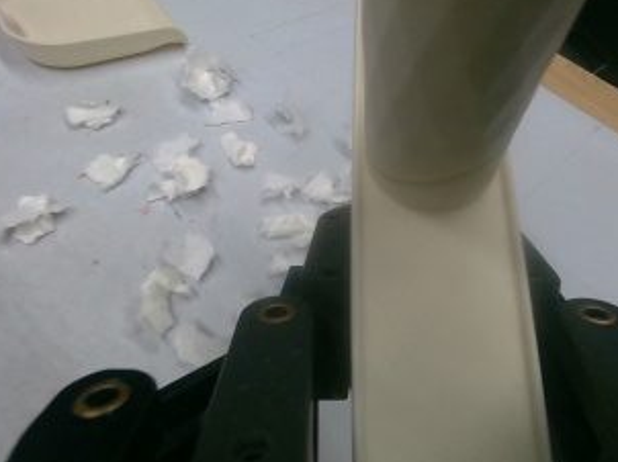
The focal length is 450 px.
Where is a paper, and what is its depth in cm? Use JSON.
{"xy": [27, 223], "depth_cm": 22.1}
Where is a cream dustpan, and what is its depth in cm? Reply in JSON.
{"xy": [76, 25], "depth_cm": 32.1}
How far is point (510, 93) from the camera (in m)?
0.067
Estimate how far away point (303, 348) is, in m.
0.065
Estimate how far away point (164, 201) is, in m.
0.242
